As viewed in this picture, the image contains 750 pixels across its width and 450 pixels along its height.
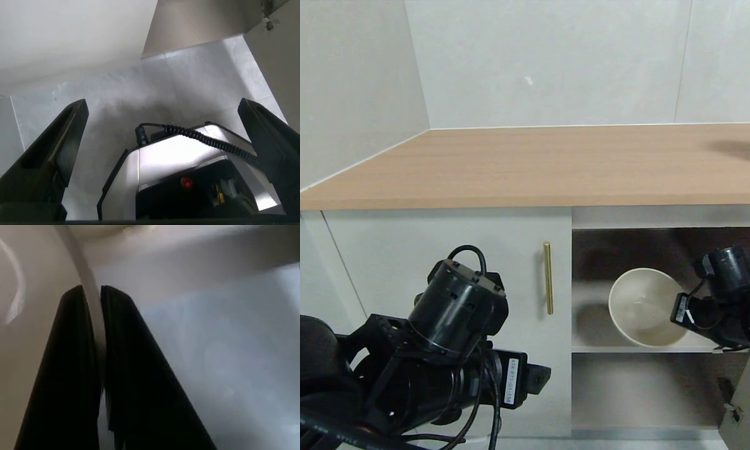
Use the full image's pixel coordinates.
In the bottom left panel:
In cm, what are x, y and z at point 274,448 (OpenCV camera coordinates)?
(19.4, 17.8, 66.2)

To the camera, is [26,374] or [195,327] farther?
[195,327]

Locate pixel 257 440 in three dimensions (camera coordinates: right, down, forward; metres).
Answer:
(0.170, 0.168, 0.665)

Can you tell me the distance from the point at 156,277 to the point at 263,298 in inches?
8.36

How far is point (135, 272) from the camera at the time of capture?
1.797ft

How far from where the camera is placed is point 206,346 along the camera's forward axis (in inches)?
26.53

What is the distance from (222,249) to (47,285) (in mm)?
404

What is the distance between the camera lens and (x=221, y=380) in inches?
26.45

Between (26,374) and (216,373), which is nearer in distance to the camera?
(26,374)

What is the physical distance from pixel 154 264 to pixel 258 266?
0.140 metres

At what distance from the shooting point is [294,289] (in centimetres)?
65.5

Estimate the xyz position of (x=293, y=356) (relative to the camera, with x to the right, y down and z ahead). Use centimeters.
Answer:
(22.7, 2.8, 65.7)

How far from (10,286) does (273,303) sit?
55.5 centimetres

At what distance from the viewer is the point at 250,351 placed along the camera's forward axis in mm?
665

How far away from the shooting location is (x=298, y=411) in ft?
2.155

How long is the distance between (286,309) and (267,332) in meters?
0.049

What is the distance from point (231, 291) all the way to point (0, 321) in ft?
1.744

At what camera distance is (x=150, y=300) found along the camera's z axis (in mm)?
549

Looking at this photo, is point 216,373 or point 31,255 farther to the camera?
point 216,373

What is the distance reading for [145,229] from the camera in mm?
253

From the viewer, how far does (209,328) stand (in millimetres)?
673
